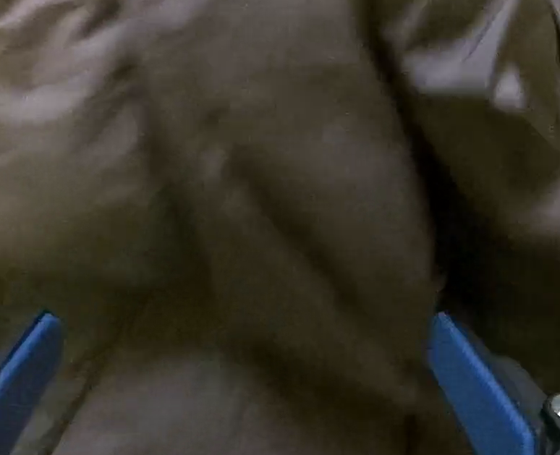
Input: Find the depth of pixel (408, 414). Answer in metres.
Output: 0.157
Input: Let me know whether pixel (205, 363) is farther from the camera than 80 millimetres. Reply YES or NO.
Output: YES
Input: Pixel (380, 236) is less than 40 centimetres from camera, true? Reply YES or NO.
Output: YES
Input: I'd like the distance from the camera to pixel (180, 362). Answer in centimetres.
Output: 15.0
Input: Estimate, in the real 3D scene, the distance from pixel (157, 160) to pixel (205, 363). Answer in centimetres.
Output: 7.4
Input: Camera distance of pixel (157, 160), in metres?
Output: 0.151
